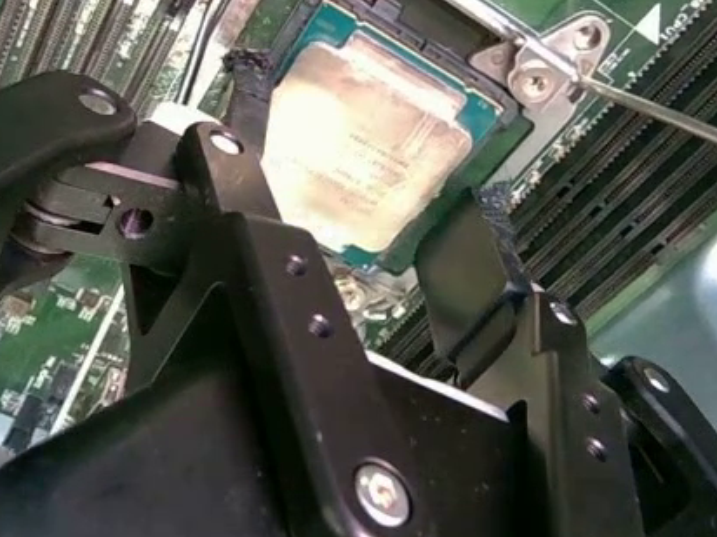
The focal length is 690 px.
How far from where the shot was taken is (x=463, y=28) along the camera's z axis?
139 mm

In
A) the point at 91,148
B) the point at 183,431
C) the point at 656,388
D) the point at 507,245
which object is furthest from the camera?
the point at 507,245

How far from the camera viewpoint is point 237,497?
0.209ft

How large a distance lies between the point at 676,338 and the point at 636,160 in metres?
0.048

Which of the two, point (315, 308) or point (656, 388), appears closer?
point (315, 308)

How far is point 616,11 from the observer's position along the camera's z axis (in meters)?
0.138

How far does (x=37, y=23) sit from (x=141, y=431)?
105 millimetres

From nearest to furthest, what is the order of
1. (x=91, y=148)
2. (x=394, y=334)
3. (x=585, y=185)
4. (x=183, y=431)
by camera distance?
(x=183, y=431), (x=91, y=148), (x=585, y=185), (x=394, y=334)

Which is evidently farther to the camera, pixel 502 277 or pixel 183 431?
pixel 502 277

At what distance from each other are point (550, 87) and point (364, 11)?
0.137ft

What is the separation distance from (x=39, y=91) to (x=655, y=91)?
0.394 feet

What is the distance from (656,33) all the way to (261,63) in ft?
0.266

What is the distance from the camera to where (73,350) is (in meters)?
0.198

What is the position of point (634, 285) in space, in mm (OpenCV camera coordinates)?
(70, 4, 183)

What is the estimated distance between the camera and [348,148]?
0.147 metres

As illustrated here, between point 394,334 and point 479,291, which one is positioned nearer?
point 479,291

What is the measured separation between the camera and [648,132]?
0.156 metres

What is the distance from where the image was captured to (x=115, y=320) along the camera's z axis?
19.1 cm

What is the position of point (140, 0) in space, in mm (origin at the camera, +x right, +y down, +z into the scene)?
(-44, -54, 131)

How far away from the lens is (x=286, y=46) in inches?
5.39

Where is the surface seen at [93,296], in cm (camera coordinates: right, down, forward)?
(-7.2, 0.8, 18.5)

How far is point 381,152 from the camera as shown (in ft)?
0.485
